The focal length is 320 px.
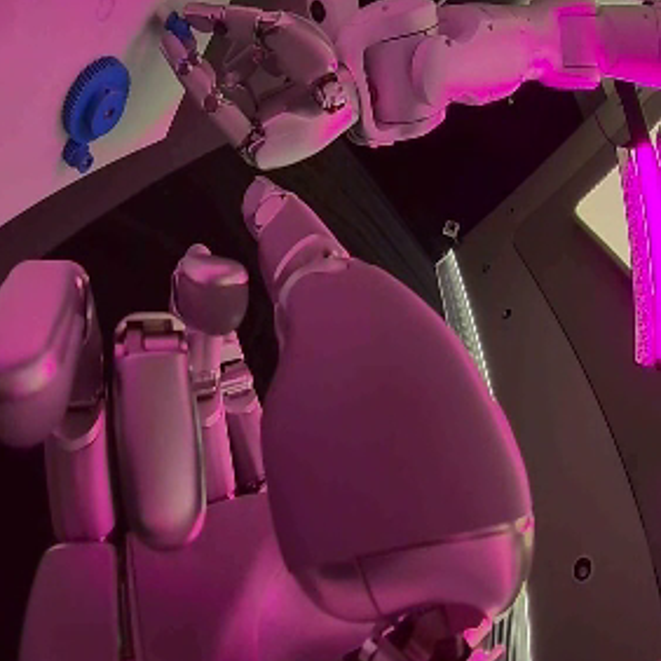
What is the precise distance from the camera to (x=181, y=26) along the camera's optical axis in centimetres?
18.5

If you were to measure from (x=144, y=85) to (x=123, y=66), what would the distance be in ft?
0.21

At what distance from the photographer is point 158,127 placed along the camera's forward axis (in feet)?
1.01

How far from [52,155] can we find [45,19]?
0.10 meters

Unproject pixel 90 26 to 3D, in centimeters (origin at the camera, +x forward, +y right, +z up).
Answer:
(12.4, -14.7, 15.5)

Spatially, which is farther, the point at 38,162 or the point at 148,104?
the point at 148,104

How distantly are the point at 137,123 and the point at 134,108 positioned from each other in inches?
0.98

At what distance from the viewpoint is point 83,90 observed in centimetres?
14.8

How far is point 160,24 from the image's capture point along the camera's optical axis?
0.607 ft

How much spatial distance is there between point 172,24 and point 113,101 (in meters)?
0.07

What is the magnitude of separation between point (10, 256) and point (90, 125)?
5.16 inches

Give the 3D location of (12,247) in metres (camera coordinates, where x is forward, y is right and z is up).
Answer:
(0.183, -0.276, 0.055)

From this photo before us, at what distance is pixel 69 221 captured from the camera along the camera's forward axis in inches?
10.05

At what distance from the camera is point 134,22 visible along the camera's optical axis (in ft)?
0.52

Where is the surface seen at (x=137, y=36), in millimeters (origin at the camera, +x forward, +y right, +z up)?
(171, -144, 182)

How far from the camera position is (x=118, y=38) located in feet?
0.51

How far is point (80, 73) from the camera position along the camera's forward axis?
14.4 centimetres

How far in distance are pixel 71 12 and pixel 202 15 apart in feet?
0.35

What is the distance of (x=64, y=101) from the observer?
0.15 m
